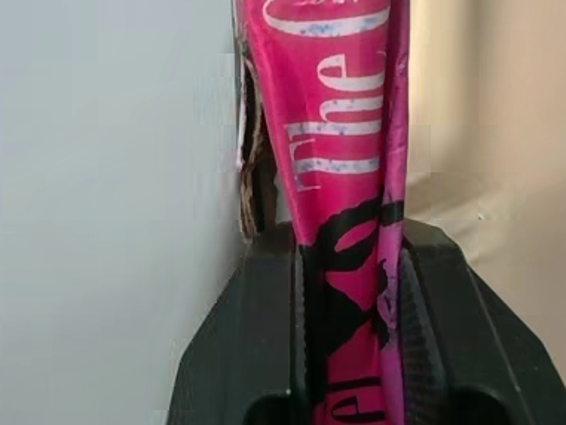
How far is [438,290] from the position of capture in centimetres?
7.1

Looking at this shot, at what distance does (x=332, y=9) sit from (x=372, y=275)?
0.036 m

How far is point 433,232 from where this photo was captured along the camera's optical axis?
82 millimetres

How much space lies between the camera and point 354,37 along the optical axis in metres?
0.076

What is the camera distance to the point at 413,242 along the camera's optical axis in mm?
80

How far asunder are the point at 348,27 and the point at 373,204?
0.024 meters

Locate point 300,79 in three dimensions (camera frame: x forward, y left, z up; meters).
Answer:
(0.078, -0.002, 0.018)

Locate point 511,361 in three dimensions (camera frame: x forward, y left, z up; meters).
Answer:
(0.065, -0.026, -0.017)

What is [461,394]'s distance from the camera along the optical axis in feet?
0.209

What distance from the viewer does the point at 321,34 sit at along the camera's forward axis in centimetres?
7.7

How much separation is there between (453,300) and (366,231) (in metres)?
0.015

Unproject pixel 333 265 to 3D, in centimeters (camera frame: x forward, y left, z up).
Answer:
(7.9, -0.7, -0.7)

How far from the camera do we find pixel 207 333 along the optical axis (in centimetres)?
7.0

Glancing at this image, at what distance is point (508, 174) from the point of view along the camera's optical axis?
15.85 inches

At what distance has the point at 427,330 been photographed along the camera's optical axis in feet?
0.221
